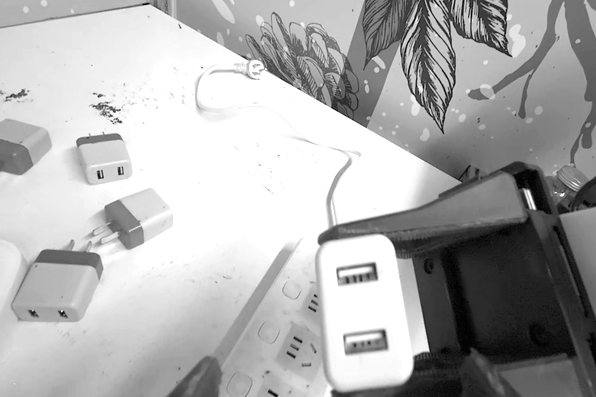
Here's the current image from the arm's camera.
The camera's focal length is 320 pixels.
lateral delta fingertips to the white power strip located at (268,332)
Left: 2.2 inches
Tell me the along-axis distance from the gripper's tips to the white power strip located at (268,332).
4.9 inches
